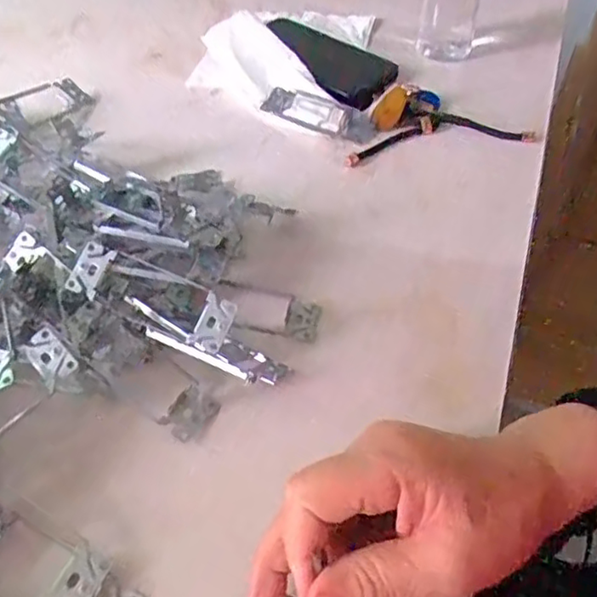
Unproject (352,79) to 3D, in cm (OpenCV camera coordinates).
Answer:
(5.5, -22.1, 61.6)

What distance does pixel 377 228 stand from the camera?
46.1 centimetres

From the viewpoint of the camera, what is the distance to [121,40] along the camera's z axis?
64.8cm

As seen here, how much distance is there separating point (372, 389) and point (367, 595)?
5.53 inches

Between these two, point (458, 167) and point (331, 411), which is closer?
point (331, 411)

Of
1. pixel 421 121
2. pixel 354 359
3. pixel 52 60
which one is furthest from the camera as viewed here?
pixel 52 60

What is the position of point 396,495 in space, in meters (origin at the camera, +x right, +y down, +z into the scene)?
(0.042, 0.083, 0.258)

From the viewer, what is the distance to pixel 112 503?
32.4cm

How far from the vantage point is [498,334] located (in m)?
0.399

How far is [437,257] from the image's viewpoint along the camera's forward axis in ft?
1.454

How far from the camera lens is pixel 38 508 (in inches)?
12.70

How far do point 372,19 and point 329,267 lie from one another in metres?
0.363

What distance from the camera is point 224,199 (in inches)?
17.37

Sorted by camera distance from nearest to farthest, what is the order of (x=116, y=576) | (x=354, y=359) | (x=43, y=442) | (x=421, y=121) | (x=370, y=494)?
(x=370, y=494) < (x=116, y=576) < (x=43, y=442) < (x=354, y=359) < (x=421, y=121)

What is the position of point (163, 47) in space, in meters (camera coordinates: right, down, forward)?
(-0.141, -0.263, 0.638)

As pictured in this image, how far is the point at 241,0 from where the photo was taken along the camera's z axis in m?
0.741

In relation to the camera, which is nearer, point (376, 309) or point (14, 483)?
point (14, 483)

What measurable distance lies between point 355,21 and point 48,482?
55.5 centimetres

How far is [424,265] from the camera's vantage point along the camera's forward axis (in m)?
0.438

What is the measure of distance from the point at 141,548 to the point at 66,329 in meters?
0.139

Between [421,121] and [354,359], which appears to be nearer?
[354,359]

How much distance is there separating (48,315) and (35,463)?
0.089 meters

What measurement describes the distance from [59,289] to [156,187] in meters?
0.113
